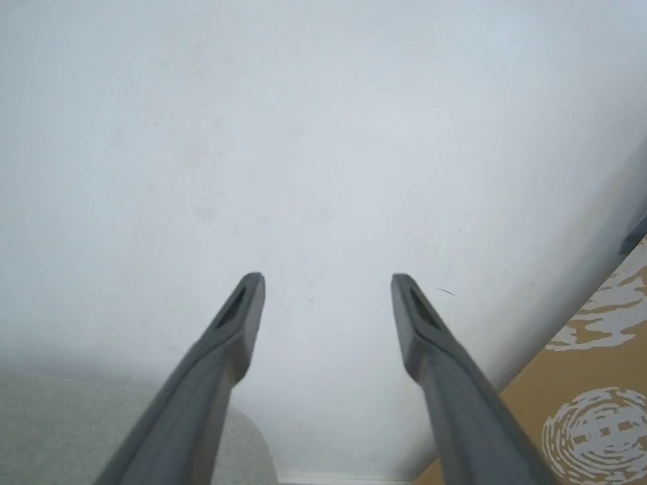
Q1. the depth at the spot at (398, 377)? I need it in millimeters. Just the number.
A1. 592

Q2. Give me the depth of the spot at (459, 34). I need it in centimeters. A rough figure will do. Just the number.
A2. 35

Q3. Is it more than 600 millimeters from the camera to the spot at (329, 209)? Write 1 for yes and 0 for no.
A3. 0

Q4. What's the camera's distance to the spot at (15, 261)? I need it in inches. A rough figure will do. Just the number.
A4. 14

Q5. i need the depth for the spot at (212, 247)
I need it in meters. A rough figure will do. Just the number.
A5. 0.41

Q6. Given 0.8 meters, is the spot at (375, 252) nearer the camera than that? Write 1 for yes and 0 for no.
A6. 1

